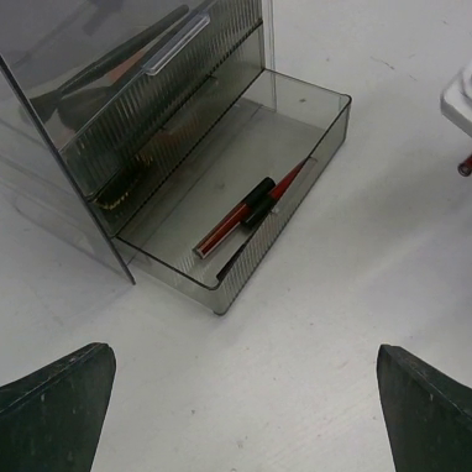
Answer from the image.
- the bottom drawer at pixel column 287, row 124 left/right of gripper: right
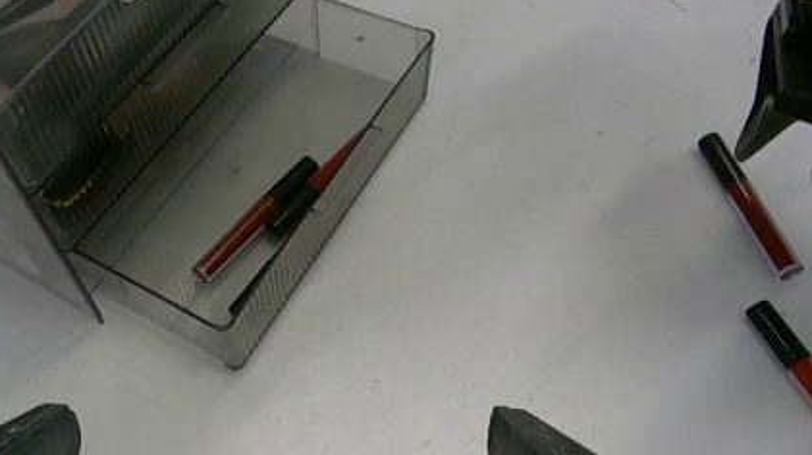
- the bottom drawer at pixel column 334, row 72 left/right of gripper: right
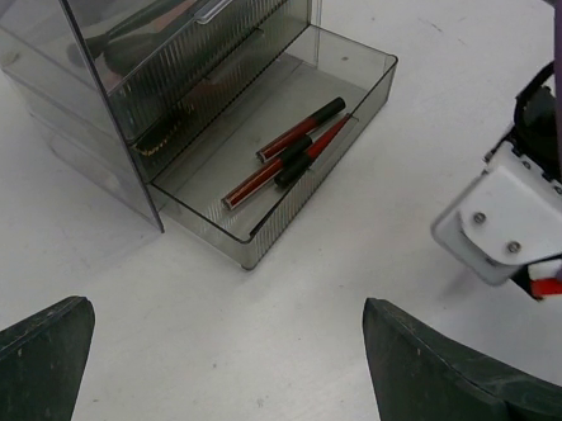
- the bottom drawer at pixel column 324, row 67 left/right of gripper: right
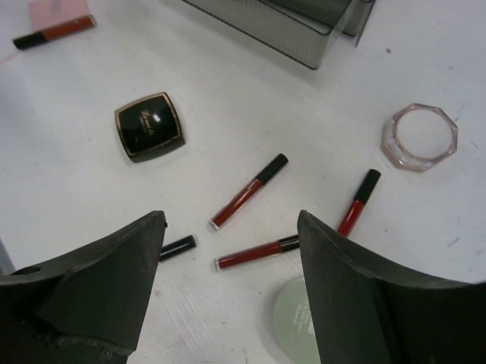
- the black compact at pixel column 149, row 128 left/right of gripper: left
